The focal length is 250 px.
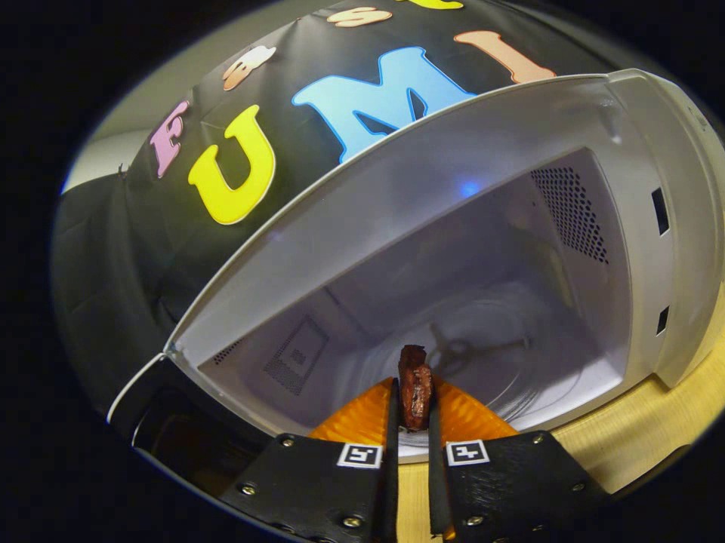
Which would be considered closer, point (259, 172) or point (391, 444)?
point (391, 444)

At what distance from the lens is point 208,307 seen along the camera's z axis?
11.0 cm

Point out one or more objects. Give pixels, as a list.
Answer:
- white box-shaped microwave [646,226]
- pale wooden table [677,422]
- clear glass turntable [526,361]

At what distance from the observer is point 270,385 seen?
18.2 cm

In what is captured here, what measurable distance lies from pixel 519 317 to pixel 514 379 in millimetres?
79

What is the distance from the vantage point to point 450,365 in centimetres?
21.5

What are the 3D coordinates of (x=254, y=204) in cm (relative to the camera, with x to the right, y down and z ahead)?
(-27.2, -18.8, 55.0)

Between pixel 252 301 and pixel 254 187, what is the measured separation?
0.553 metres

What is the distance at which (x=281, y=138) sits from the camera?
48.2 centimetres

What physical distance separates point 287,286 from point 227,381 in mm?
122

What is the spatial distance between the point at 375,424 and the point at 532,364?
15.0cm

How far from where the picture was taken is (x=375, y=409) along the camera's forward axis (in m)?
0.096

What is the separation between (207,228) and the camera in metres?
0.596

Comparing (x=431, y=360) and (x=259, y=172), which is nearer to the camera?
(x=431, y=360)

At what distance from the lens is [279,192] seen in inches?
20.77

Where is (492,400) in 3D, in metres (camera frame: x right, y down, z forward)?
(0.097, 0.118, 0.150)

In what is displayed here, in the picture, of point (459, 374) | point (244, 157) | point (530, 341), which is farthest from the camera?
point (244, 157)

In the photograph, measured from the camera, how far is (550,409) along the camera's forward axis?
10.6 centimetres
